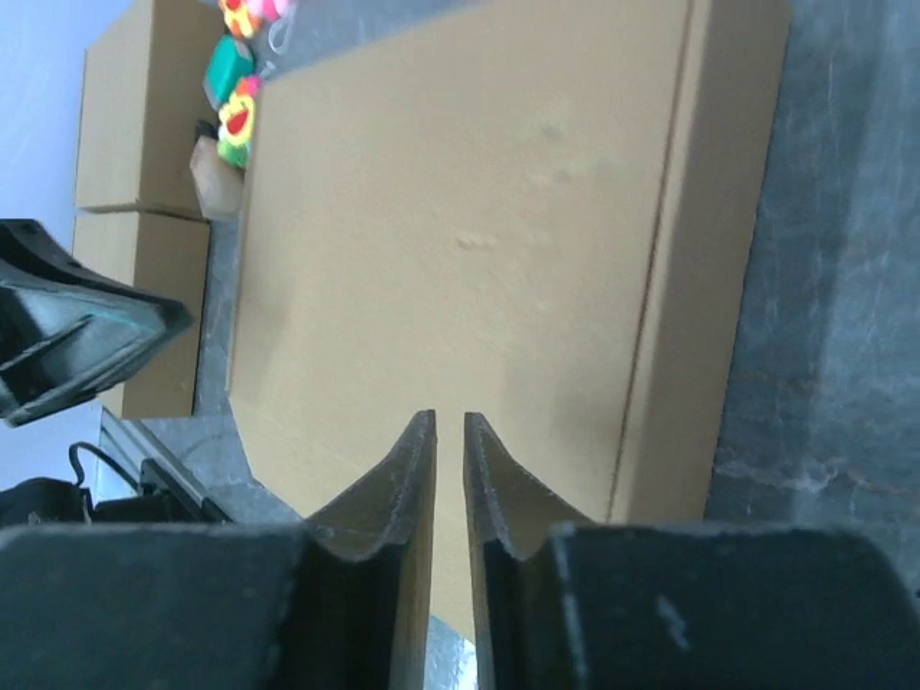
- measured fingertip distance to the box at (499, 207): 7.7 cm
